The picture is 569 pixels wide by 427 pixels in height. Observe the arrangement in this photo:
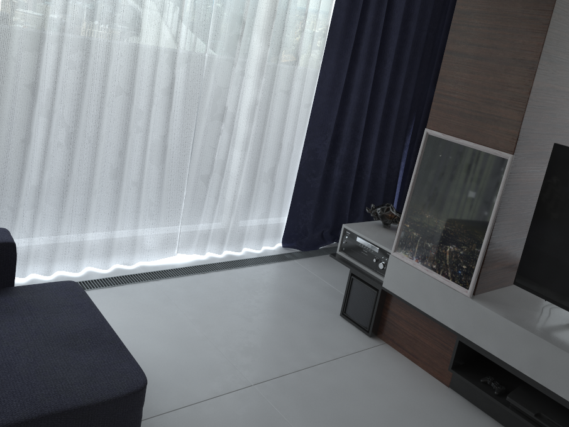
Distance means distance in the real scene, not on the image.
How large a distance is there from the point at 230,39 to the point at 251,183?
99 cm

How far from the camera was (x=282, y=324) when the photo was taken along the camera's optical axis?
314 cm

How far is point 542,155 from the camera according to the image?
8.70ft

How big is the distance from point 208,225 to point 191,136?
0.64m

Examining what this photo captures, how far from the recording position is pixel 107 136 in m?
3.10

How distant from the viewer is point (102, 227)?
10.7ft

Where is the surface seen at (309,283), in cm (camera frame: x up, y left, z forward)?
(-45, -16, 370)

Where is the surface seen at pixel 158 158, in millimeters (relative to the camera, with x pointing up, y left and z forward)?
(328, 748, 3285)

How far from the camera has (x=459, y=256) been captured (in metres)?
2.71

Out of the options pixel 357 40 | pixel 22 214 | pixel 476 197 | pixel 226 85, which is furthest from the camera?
pixel 357 40

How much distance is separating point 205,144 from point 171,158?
24 cm

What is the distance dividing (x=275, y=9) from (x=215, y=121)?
0.80 m

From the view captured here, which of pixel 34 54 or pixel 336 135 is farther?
pixel 336 135

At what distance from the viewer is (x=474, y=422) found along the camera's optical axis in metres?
2.63

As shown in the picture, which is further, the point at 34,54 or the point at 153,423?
the point at 34,54

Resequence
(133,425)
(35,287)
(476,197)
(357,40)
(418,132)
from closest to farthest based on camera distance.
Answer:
(133,425)
(35,287)
(476,197)
(357,40)
(418,132)

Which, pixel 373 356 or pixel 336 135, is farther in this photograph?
pixel 336 135

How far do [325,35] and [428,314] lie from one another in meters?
1.97

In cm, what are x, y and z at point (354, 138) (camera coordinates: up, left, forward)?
(58, -53, 421)

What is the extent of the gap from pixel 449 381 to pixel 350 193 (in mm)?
1829

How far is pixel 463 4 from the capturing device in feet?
8.55

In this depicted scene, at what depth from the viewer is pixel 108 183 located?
318 centimetres

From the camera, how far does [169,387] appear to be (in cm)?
247
